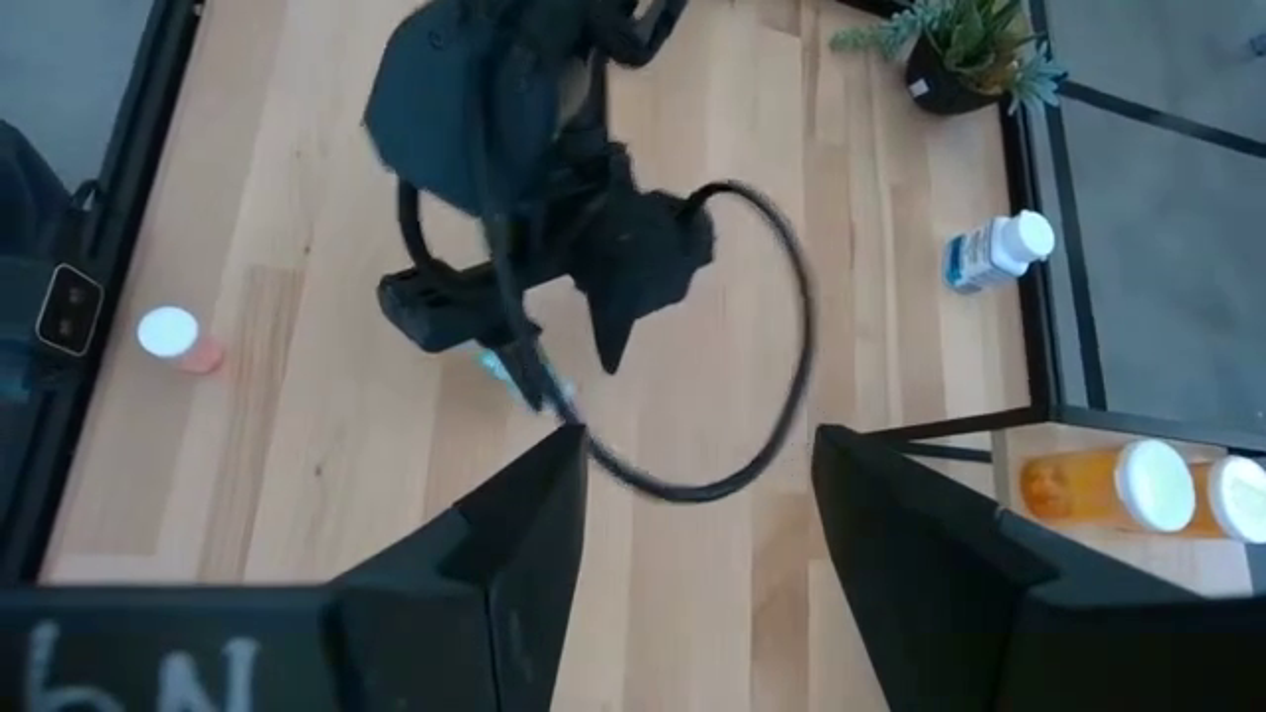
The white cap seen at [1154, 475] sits 12.7 inches from the camera.
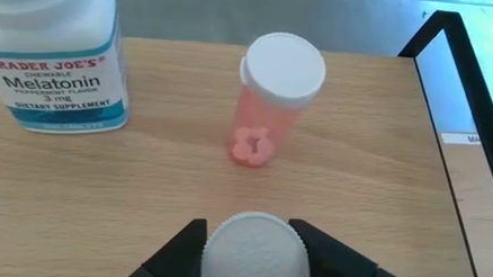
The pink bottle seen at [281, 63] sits 4.6 inches from the camera.
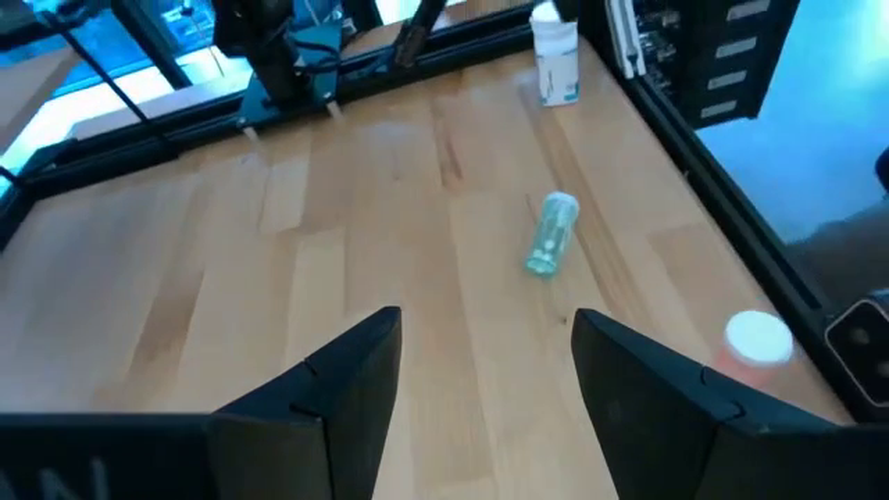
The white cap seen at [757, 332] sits 8.2 inches from the camera.
